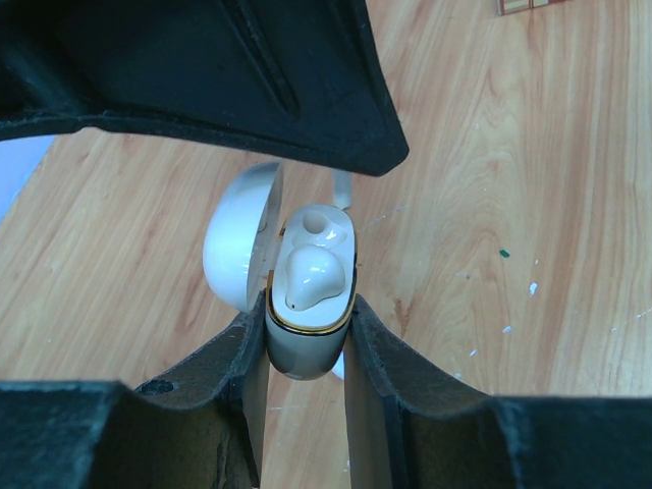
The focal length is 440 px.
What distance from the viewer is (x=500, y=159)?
0.281m

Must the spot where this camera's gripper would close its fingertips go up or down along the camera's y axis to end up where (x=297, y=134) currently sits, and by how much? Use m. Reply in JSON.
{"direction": "up", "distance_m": 0.046}

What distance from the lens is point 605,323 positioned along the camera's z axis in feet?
0.705

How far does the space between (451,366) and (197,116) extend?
0.190 metres

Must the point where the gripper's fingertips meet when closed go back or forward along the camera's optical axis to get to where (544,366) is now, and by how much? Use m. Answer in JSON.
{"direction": "forward", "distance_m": 0.068}

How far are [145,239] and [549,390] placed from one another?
32.6 cm

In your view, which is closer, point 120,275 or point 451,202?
point 451,202

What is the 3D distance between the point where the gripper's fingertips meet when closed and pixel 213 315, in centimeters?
18.4

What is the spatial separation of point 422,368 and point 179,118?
0.240ft

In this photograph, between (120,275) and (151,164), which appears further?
(151,164)

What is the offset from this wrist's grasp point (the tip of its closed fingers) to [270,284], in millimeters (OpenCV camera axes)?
(-9, -9, -38)

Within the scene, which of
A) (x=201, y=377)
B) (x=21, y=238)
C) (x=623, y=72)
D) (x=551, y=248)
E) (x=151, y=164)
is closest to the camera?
(x=201, y=377)

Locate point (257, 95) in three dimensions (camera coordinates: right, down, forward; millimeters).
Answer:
(-16, -34, 101)

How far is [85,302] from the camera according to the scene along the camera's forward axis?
0.378 meters

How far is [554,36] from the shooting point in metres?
0.311

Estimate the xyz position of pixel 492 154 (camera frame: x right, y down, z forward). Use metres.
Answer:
(0.106, -0.058, 0.285)

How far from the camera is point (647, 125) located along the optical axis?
0.253 metres

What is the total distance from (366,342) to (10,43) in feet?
0.292

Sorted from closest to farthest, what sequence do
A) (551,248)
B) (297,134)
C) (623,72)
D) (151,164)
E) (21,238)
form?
(297,134)
(551,248)
(623,72)
(151,164)
(21,238)

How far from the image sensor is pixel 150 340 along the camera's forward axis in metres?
0.326

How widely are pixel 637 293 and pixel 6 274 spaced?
0.539 metres

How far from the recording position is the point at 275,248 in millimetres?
118

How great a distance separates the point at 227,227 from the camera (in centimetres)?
10.7

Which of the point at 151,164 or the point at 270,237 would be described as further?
the point at 151,164

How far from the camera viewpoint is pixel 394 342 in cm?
10.2

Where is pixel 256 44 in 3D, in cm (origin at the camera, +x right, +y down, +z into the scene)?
(-1.5, -4.4, 9.5)

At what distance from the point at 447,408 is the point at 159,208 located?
0.379 m
